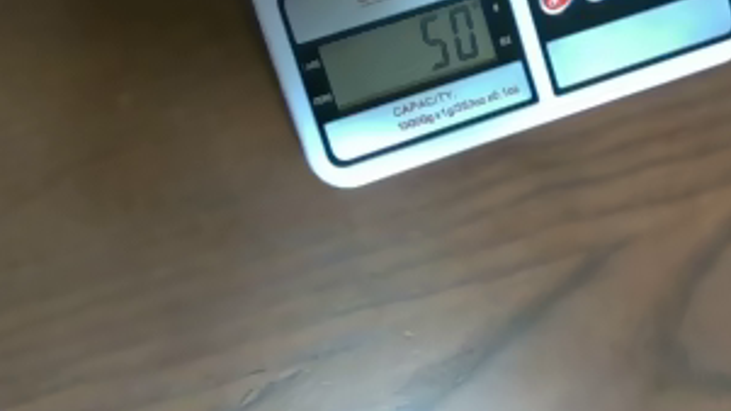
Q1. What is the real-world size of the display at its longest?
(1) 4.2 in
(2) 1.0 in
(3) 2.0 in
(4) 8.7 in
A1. 3

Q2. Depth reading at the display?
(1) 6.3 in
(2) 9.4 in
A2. 2

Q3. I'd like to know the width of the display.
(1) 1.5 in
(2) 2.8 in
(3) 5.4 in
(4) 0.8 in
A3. 4

